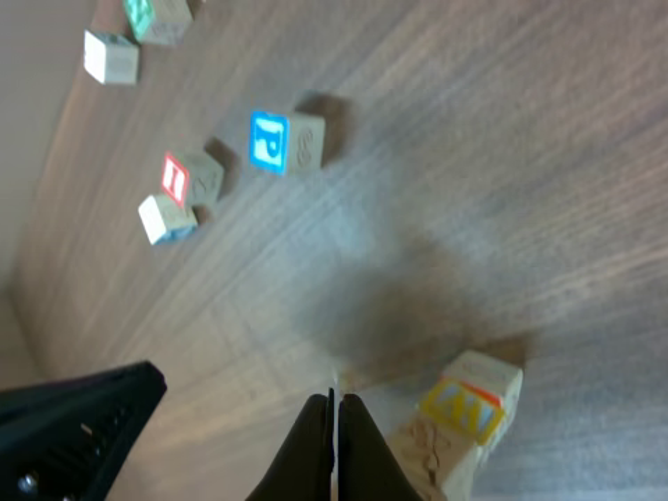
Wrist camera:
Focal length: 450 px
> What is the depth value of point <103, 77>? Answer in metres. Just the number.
0.359
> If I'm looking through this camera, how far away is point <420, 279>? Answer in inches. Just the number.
9.4
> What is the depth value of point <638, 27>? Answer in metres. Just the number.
0.158
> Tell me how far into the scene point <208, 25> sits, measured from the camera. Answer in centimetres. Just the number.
30.6
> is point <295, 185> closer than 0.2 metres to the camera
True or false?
false
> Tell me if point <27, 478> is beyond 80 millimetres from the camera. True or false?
true
